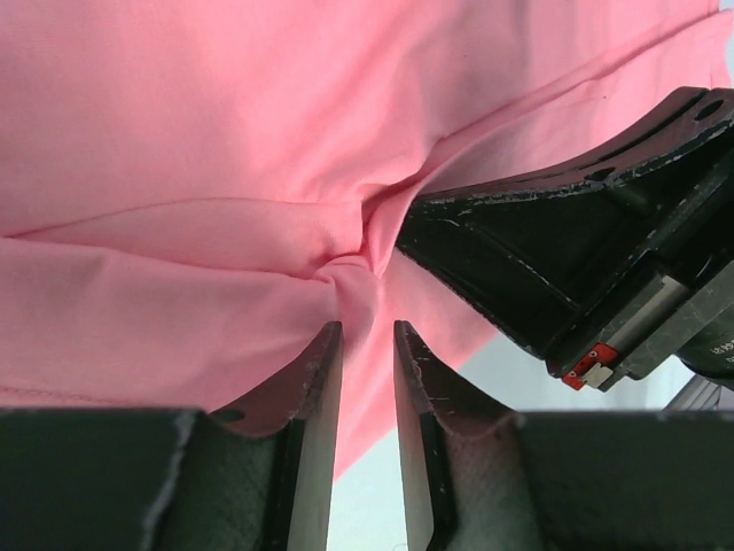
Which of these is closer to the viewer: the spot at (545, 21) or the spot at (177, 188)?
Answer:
The spot at (177, 188)
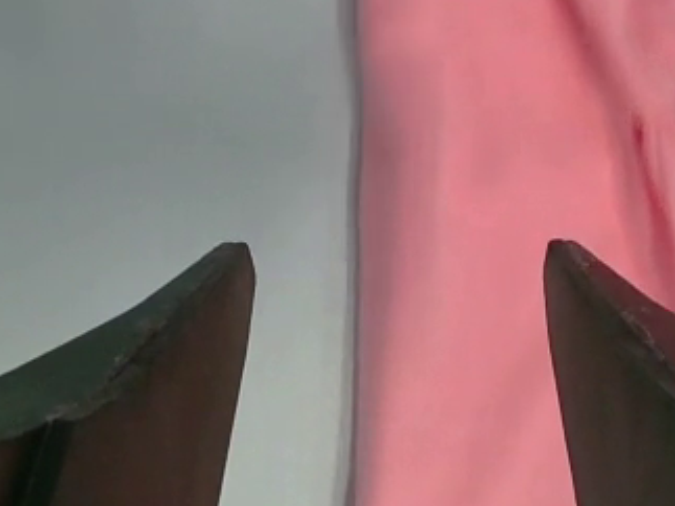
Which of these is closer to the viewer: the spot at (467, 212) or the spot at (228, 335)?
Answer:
The spot at (228, 335)
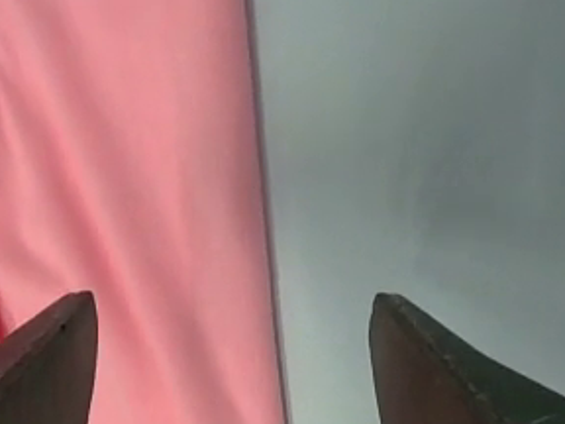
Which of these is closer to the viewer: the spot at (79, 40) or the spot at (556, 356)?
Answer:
The spot at (556, 356)
